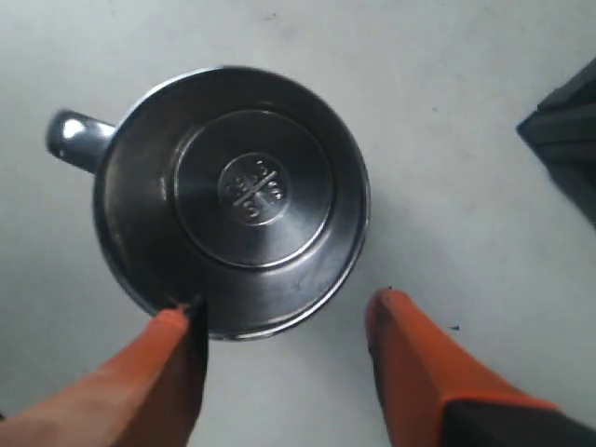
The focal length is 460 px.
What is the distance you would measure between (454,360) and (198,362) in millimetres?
55

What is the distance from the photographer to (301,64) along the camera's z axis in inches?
8.45

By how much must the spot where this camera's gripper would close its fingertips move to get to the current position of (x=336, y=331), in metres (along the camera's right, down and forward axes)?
(0.020, 0.031, 0.105)

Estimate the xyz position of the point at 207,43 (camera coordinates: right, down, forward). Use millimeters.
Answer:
(-41, -74, 213)

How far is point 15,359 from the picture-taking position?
0.724ft

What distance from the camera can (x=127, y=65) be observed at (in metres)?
0.21

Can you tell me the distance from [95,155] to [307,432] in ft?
0.55

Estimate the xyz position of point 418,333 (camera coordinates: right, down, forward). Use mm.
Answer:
(24, 26, 93)

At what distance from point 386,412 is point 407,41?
167 mm

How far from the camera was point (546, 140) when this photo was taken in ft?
0.67

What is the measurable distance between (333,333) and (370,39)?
141mm

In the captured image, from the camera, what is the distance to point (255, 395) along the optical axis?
22.6 centimetres

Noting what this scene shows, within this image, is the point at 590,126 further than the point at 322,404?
No

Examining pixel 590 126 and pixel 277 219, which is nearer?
pixel 590 126

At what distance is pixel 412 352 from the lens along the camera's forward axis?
8.9 cm

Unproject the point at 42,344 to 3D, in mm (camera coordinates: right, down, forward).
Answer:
(-121, 67, 221)

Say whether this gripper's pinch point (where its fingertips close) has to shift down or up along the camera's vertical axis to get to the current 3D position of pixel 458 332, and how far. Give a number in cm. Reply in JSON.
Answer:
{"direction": "down", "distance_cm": 3.1}

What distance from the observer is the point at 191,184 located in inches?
8.32

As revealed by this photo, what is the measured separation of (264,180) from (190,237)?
0.04 metres

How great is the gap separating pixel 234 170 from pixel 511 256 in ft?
0.46

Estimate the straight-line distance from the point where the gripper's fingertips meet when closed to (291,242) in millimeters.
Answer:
97

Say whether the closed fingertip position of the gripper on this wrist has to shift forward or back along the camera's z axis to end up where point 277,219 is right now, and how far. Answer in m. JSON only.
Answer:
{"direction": "forward", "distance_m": 0.096}

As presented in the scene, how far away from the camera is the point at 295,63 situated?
0.704 ft

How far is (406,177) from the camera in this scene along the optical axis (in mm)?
220
